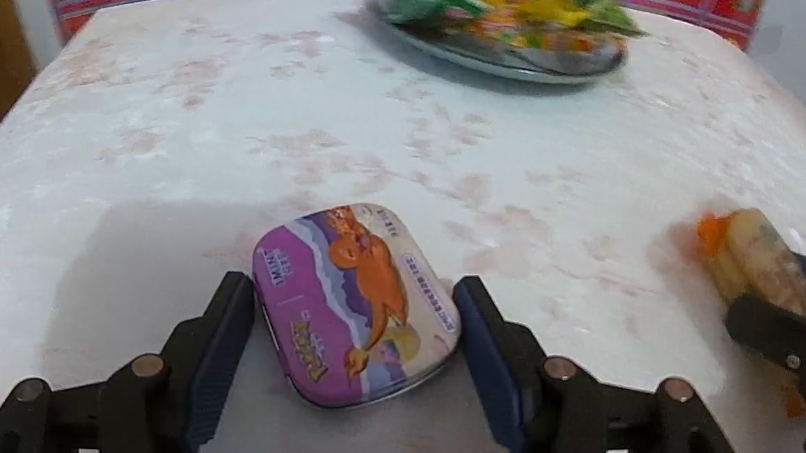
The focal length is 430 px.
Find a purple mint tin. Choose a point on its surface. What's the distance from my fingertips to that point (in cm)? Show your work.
Where the fingertips would meet: pixel (349, 284), depth ≈ 13.1 cm
Purple mint tin: pixel (358, 303), depth ≈ 10.6 cm
Forward = object depth − fingertip depth = 10.6 − 13.1 = -2.5 cm
Right of the fingertips ≈ 0.2 cm
Down from the fingertips ≈ -0.2 cm
Total distance = √(forward² + right² + down²) = √((-2.5)² + 0.2² + (-0.2)²) = 2.5 cm
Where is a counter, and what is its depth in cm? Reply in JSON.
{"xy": [227, 115], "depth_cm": 19.3}
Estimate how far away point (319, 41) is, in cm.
24.9
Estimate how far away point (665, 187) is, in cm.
16.2
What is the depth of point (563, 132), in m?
0.189
